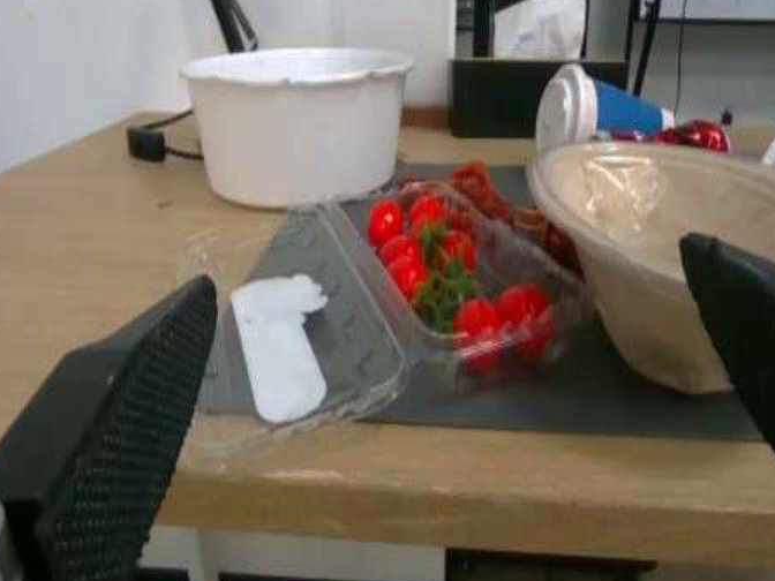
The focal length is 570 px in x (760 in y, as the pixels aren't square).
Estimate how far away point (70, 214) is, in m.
0.501
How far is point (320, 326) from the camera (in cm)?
32.1
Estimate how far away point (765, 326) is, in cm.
9.3
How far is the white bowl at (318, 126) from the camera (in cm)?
52.2
